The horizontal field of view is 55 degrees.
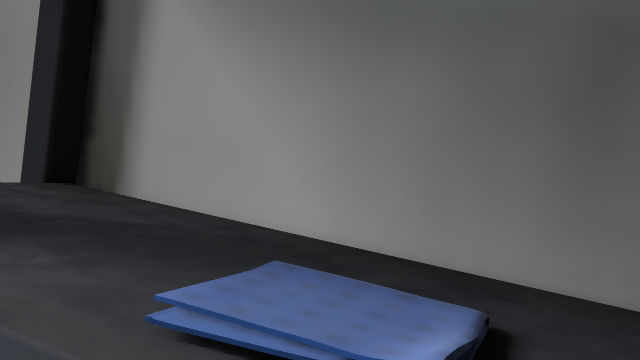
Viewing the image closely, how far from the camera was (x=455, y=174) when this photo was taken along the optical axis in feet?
2.030

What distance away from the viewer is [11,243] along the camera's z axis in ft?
1.457

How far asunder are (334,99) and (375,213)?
135 millimetres

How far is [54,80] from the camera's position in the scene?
2.593 feet

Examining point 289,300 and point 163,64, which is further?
point 163,64

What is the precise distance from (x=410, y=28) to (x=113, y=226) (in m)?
0.358

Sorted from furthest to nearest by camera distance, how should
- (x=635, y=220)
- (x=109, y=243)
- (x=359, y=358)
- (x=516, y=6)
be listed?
(x=516, y=6) > (x=635, y=220) > (x=109, y=243) > (x=359, y=358)

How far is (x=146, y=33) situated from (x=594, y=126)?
55.9 cm

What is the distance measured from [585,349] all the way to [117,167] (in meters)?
0.639

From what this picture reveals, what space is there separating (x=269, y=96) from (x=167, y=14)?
19.4 cm

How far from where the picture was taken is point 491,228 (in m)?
0.602

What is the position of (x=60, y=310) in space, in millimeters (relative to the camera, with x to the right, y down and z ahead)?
(-134, 67, 316)

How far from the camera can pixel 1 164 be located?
93.8cm

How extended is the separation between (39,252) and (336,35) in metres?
0.393

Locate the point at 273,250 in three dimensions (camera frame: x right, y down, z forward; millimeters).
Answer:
(-42, 64, 559)

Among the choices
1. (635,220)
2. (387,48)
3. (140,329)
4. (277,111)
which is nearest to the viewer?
(140,329)

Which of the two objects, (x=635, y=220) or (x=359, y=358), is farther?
(x=635, y=220)

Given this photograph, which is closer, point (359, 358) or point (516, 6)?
point (359, 358)

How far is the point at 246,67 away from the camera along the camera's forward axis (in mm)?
735

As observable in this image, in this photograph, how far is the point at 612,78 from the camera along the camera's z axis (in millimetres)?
554

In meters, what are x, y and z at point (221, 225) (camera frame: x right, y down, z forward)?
(-0.106, 0.049, 0.657)

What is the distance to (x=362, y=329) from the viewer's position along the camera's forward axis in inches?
12.50

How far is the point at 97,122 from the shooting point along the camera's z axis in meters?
0.846
